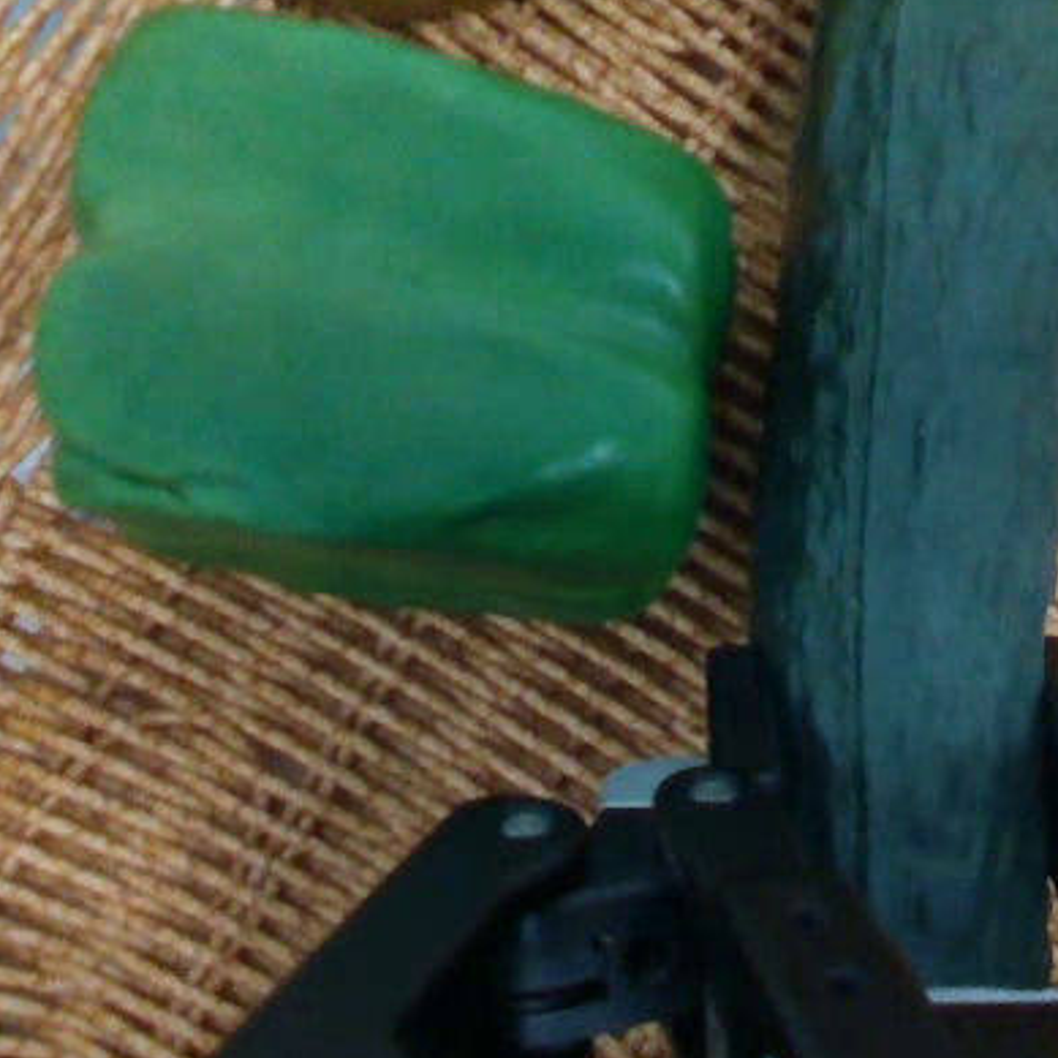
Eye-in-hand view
the green bell pepper width: 7.6cm
depth of the long dark green cucumber: 17.6cm
the green bell pepper distance from lens: 18.9cm
